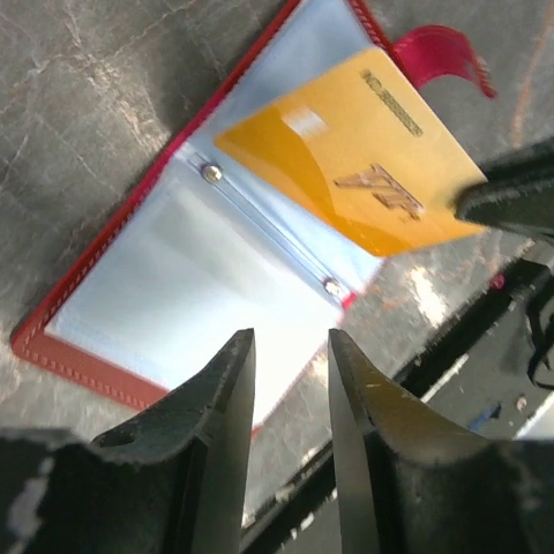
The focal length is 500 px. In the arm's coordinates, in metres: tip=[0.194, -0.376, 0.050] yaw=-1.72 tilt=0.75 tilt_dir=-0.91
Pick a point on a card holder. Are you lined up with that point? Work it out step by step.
Card holder: pixel (212, 260)
Spot straight below the gripper: (236, 299)
Gap right in the picture ≈ -0.009 m
Gap up in the picture ≈ 0.017 m
Picture right, in the arm's axes = (cos(yaw), sin(yaw)) = (cos(-1.72), sin(-1.72)) = (-0.149, -0.989)
Picture up, in the arm's axes = (-sin(yaw), cos(yaw)) = (0.989, -0.149)
Move = gap right × picture right + gap up × picture up = -0.009 × (-0.149, -0.989) + 0.017 × (0.989, -0.149) = (0.018, 0.006) m
New position = tip + move = (0.194, -0.376) + (0.018, 0.006) = (0.212, -0.370) m
Distance to move = √(0.018² + 0.006²) = 0.019 m
Lined up (within 0.02 m)? 0.019 < 0.02, so yes
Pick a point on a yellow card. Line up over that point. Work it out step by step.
Yellow card: pixel (349, 143)
Spot straight below the gripper: (236, 299)
Gap right in the picture ≈ 0.018 m
Gap up in the picture ≈ 0.056 m
Picture right, in the arm's axes = (cos(yaw), sin(yaw)) = (cos(-1.72), sin(-1.72)) = (-0.149, -0.989)
Picture up, in the arm's axes = (-sin(yaw), cos(yaw)) = (0.989, -0.149)
Move = gap right × picture right + gap up × picture up = 0.018 × (-0.149, -0.989) + 0.056 × (0.989, -0.149) = (0.053, -0.026) m
New position = tip + move = (0.194, -0.376) + (0.053, -0.026) = (0.247, -0.402) m
Distance to move = √(0.053² + (-0.026)²) = 0.059 m
Lined up before moving (within 0.02 m)? 0.059 ≥ 0.02, so no
